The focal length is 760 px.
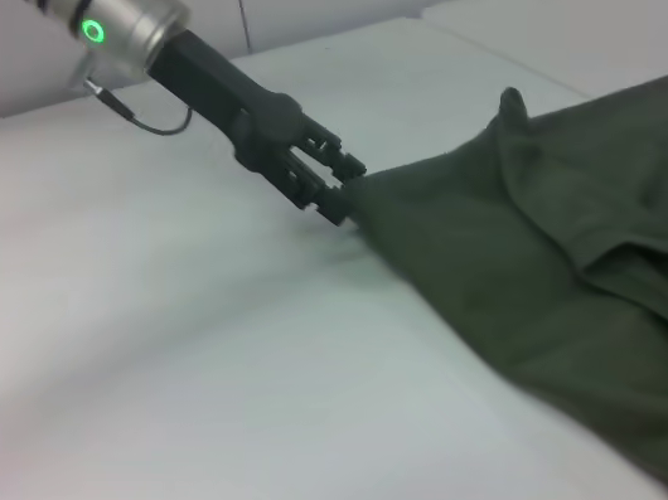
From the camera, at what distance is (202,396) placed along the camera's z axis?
1.311ft

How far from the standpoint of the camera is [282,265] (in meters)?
0.49

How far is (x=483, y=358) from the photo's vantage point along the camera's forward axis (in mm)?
393

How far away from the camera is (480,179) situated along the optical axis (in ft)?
1.75

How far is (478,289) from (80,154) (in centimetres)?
40.9

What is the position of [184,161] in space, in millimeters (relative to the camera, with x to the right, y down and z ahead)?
(-125, -74, 643)

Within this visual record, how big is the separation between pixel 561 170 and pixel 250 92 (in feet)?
0.71

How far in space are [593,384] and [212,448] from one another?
0.594 ft

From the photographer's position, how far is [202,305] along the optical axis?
0.47 meters

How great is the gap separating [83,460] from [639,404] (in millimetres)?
259

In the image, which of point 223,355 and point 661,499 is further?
point 223,355

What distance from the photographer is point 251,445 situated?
36.6 centimetres

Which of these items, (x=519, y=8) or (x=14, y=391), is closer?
(x=14, y=391)

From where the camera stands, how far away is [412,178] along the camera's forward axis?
549mm

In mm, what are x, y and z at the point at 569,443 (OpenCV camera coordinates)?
(105, 87, 341)

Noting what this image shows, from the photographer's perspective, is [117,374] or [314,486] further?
[117,374]

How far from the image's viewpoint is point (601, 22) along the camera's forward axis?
78.3cm
